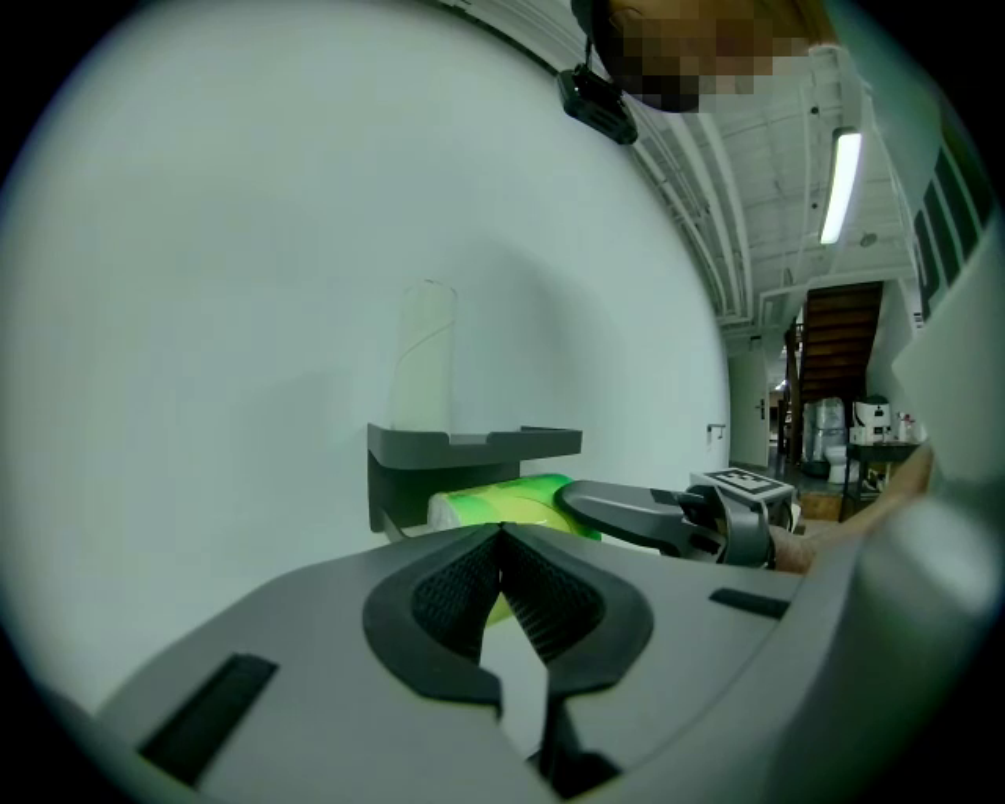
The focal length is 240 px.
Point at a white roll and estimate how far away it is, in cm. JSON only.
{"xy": [424, 372], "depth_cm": 13.7}
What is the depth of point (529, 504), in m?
0.15
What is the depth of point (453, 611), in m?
0.06
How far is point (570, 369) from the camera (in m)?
0.34
